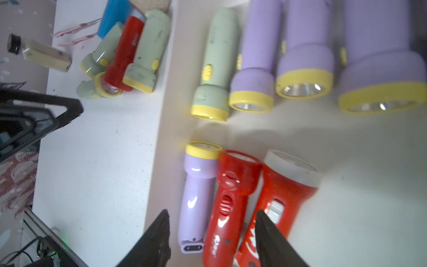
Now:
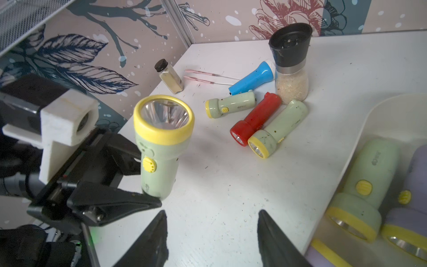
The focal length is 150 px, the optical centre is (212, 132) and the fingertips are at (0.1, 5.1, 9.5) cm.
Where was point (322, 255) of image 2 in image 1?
[189, 154]
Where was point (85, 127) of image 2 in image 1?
out of view
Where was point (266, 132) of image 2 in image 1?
[132, 63]
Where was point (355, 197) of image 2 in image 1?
[202, 87]
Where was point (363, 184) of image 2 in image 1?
[206, 69]
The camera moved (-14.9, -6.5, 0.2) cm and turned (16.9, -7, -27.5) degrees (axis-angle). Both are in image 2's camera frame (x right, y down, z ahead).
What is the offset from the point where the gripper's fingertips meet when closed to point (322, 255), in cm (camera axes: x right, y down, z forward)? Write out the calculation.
In image 1: (189, 154)
Lens distortion: small
Corrected for the turn = (189, 154) rotated by (-16.9, 7, 27.5) degrees = (187, 190)
Shift in x = 187 - 322 = -135 px
Pixels from centre = 187 - 212 = -25 px
Depth = (focal length * move right - pixels from centre * move ahead) / shift = (150 * (-14.9) - (-25) * 0.2) / (-135) = (-2235 - (-5)) / (-135) = -2230 / (-135) = 16.5 cm
Right of the camera ≈ 12.2 cm
Down from the camera ≈ 12.7 cm
From the fingertips = (right, down, depth) - fingertips = (12.2, 12.7, 16.5) - (0.1, 5.1, 9.5) = (12.1, 7.6, 7.0) cm
Between the fingers? no
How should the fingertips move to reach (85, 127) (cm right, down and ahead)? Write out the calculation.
In image 1: out of view, so can't triangulate
Depth ≈ 12.2 cm
Right of the camera = (x - centre x) * depth / focal length = (85 - 212) * 12.2 / 150 = -10.3 cm
Down from the camera = (y - centre y) * depth / focal length = (127 - 132) * 12.2 / 150 = -0.4 cm
From the fingertips = (right, down, depth) - fingertips = (-10.3, -0.4, 12.2) - (0.1, 5.1, 9.5) = (-10.4, -5.5, 2.7) cm
Between the fingers? no
